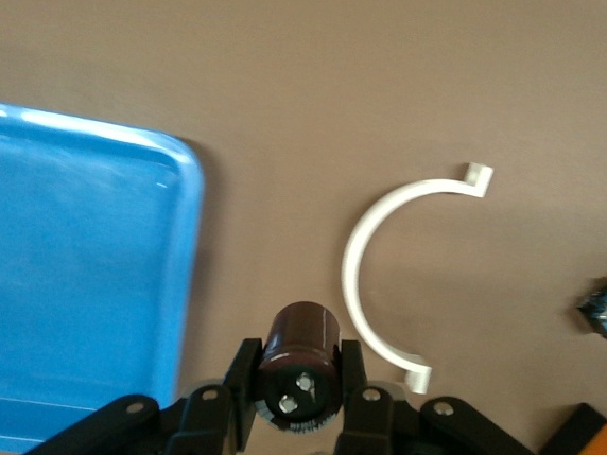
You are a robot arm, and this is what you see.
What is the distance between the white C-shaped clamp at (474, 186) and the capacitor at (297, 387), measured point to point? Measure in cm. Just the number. 24.6
